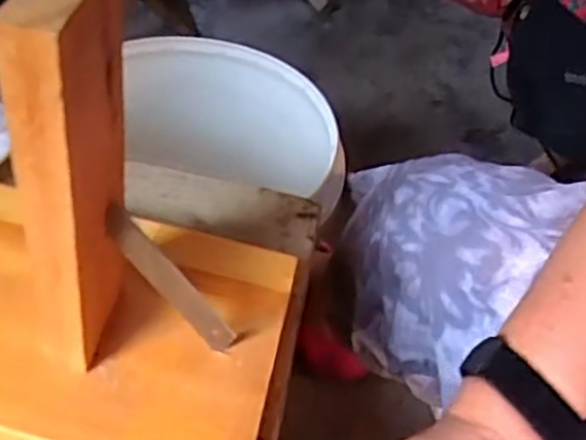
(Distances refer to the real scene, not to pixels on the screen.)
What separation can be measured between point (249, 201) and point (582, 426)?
23.0 cm

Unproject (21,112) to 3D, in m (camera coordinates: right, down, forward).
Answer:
(-0.089, -0.035, 0.231)

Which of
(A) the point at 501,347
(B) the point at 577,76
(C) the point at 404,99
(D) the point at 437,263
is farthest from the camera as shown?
(C) the point at 404,99

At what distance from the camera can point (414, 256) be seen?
1.635 feet

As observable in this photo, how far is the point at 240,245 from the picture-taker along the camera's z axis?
0.41m

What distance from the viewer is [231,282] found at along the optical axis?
0.40 m

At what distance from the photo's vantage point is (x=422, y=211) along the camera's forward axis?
49.9 centimetres

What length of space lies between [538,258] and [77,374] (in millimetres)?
289

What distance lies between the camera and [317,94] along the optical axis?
0.69 meters

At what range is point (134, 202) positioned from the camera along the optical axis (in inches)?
18.15

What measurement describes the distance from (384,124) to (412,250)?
2.468 ft

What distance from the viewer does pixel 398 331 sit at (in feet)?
1.76

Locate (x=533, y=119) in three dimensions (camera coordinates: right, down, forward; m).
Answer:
(0.258, -0.109, 0.792)

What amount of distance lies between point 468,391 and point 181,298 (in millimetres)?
151

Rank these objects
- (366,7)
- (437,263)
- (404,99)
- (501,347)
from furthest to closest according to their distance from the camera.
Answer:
(366,7), (404,99), (437,263), (501,347)

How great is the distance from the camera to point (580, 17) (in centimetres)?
79.2

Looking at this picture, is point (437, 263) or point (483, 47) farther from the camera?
point (483, 47)

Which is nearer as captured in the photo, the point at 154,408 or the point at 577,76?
the point at 154,408

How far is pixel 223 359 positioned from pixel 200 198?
0.14 metres

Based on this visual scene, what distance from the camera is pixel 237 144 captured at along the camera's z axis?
847 millimetres

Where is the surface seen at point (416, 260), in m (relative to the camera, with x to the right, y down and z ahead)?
(0.082, 0.027, 0.496)

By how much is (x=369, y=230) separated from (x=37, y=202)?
32.8cm

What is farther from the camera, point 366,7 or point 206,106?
point 366,7
